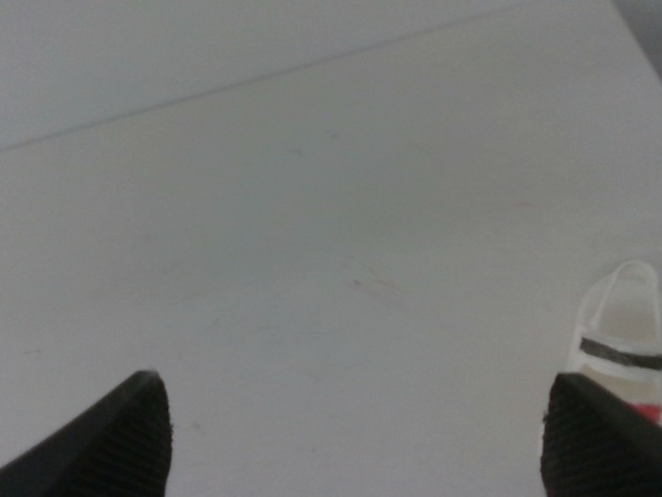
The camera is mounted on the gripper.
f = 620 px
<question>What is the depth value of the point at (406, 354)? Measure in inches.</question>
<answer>14.6 in.</answer>
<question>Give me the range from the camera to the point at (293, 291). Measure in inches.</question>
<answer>Close to 16.3 in.</answer>
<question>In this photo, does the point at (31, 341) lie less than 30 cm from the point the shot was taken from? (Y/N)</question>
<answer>N</answer>
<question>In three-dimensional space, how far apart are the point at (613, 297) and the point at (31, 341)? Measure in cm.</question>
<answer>approx 38.5 cm</answer>
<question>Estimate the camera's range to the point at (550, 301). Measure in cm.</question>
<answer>About 36.7 cm.</answer>
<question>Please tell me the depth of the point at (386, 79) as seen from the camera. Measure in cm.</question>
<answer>The point at (386, 79) sits about 51.0 cm away.</answer>
